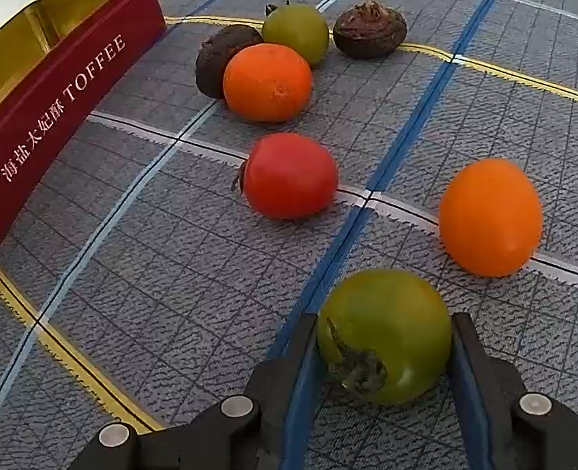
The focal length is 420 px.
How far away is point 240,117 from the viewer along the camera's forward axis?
20.1 cm

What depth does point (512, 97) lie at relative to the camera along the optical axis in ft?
0.572

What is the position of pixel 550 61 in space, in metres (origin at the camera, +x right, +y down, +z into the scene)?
(0.142, -0.099, 0.187)

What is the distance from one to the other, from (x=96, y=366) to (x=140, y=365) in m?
0.021

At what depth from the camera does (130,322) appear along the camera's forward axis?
0.148 m

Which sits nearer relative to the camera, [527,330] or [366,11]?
[527,330]

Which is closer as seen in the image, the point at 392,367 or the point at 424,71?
the point at 392,367

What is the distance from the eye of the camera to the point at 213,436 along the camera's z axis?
72 mm

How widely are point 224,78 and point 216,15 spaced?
140mm

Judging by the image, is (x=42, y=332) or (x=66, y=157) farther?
(x=66, y=157)

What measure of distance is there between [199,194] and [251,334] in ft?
0.227

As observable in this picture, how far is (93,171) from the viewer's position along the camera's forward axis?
0.204 m

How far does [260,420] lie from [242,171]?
92 mm

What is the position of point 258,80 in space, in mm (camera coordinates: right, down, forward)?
(-15, -66, 172)

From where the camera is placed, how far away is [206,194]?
17.6cm

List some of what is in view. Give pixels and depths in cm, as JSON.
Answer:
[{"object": "mandarin", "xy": [267, 82], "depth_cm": 17.2}, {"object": "green fruit", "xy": [295, 31], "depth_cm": 19.2}, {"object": "green tomato", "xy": [386, 333], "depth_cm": 9.5}, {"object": "orange fruit", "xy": [491, 216], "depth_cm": 11.2}, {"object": "tin", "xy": [44, 111], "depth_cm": 20.5}, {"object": "red tomato", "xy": [290, 174], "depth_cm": 14.0}]

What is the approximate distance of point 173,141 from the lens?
0.661 ft

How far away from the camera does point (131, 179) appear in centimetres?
19.2
